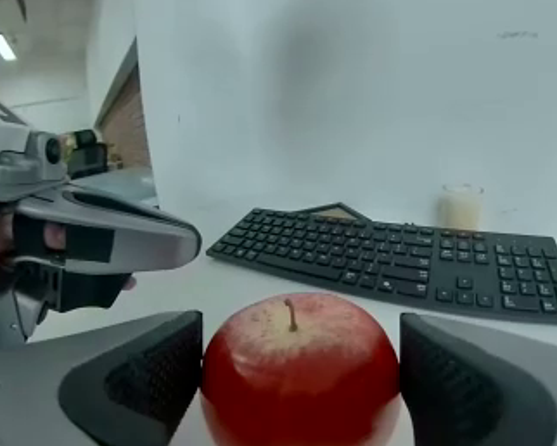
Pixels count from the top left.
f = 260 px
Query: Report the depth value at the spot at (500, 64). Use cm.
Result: Estimated at 23.5 centimeters.
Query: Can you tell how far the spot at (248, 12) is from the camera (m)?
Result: Somewhere near 0.542 meters.
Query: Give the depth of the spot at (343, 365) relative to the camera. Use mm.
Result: Somewhere near 75 millimeters.
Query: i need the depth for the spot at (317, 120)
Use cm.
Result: Depth: 50.7 centimeters.
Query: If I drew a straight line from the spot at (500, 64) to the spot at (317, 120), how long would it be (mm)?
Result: They're about 344 millimeters apart.
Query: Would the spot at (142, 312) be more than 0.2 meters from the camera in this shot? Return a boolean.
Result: true
